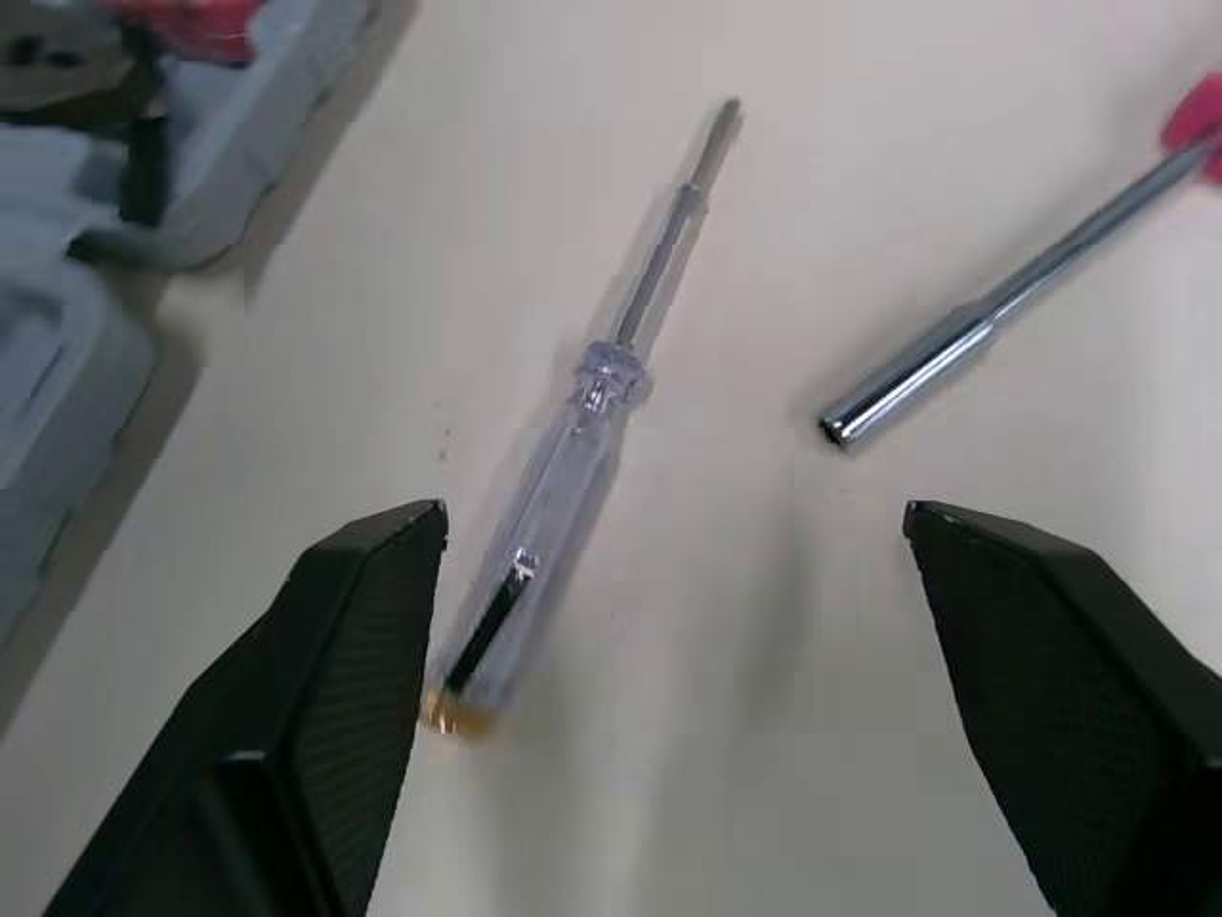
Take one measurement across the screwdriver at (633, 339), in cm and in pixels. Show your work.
Physical span ≈ 12.7 cm
Edges: (445, 732), (736, 127)
Span in pixels = sqrt((736 - 445)^2 + (732 - 127)^2) = 671 px
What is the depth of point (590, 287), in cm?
14.1
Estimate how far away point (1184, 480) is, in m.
0.114
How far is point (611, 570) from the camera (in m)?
0.124
